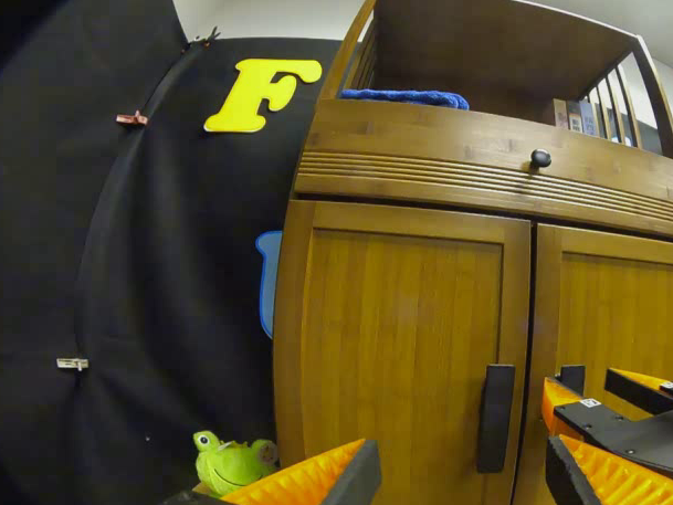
How far do you reckon the blue cloth at column 407, row 96 is from the green frog toy at column 233, row 460, in meters?
0.657
Which is the far one, the small dark knob at column 538, row 159 or the green frog toy at column 233, row 460?
green frog toy
I'm trying to figure out if the blue cloth at column 407, row 96 or the shoe cabinet at column 485, row 161 is closer to the camera. Which?
shoe cabinet
Where along the depth axis is point column 666, row 185, counting from the camera, in meters?
0.327
What distance is point column 306, row 488 from the camera at, in meters?
0.099
